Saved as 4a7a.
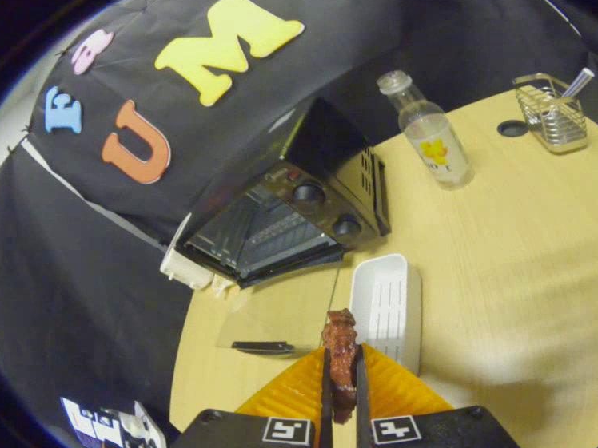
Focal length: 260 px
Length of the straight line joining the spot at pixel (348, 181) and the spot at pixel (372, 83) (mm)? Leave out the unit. 382
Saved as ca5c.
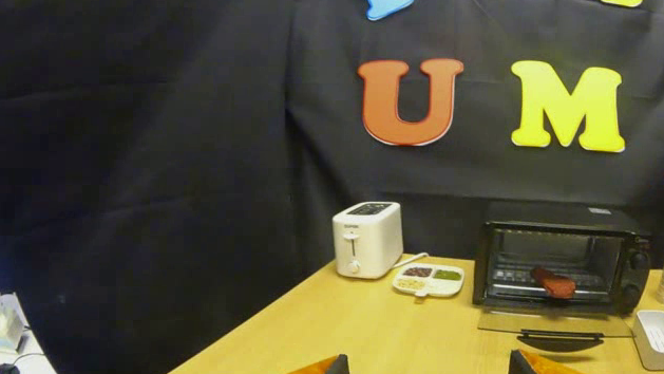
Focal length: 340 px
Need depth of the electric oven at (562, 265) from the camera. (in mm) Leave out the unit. 580
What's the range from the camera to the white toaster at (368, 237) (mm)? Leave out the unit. 702
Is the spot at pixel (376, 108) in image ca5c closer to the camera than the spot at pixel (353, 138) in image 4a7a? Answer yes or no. no
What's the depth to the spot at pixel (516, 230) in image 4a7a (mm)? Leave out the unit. 213
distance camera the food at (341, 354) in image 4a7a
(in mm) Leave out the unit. 113
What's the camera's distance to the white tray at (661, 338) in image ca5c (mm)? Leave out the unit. 288
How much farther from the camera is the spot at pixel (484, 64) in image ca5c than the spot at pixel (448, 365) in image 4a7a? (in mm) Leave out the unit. 631
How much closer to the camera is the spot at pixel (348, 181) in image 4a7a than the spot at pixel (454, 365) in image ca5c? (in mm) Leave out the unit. 84
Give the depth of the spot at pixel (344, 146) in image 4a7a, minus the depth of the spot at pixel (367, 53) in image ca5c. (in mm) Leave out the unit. -602
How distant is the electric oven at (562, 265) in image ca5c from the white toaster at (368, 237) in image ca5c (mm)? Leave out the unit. 434
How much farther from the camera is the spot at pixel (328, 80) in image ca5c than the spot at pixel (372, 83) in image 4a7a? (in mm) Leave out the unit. 467
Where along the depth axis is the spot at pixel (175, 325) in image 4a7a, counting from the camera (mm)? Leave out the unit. 826
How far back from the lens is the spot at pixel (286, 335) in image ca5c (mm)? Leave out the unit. 525
